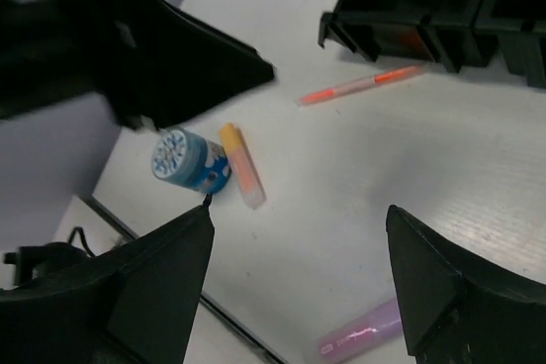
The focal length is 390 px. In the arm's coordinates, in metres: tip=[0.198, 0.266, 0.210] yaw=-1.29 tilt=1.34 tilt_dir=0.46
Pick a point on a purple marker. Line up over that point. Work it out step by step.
Purple marker: at (378, 326)
Where the gripper would land: (458, 275)
Offset right in the image ≈ -0.060 m
Offset up in the image ≈ -0.036 m
Image right, in the arm's axes = (cos(yaw), sin(yaw)) = (cos(-1.29), sin(-1.29)) = (0.277, -0.961)
Image up, in the arm's axes = (-sin(yaw), cos(yaw)) = (0.961, 0.277)
Move = offset right · image right + offset up · image up = -0.060 · (0.277, -0.961) + (-0.036) · (0.961, 0.277) = (-0.051, 0.048) m
Target = tip + move = (0.198, 0.266) + (-0.051, 0.048) = (0.147, 0.314) m
Distance to move = √((-0.051)² + 0.048²) = 0.070 m
Lined up before moving (within 0.02 m)? 0.070 ≥ 0.02, so no
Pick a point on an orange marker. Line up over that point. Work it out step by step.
Orange marker: at (405, 72)
Where the gripper would land: (458, 275)
Offset right in the image ≈ -0.023 m
Offset up in the image ≈ 0.189 m
Image right, in the arm's axes = (cos(yaw), sin(yaw)) = (cos(-1.29), sin(-1.29)) = (0.277, -0.961)
Image up, in the arm's axes = (-sin(yaw), cos(yaw)) = (0.961, 0.277)
Move = offset right · image right + offset up · image up = -0.023 · (0.277, -0.961) + 0.189 · (0.961, 0.277) = (0.175, 0.074) m
Target = tip + move = (0.198, 0.266) + (0.175, 0.074) = (0.373, 0.340) m
Distance to move = √(0.175² + 0.074²) = 0.190 m
Lined up before moving (within 0.02 m)? 0.190 ≥ 0.02, so no
